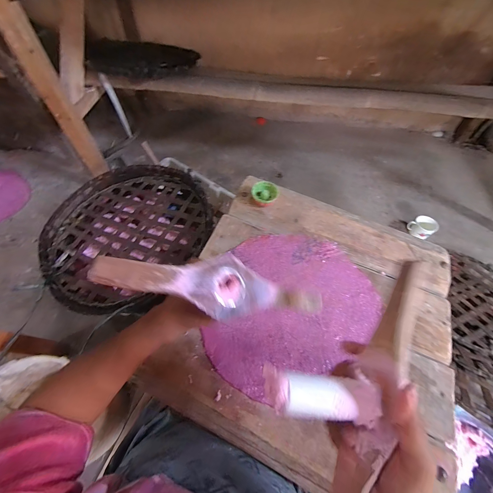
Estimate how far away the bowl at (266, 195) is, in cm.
58.9
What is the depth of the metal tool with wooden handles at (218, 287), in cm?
28.1
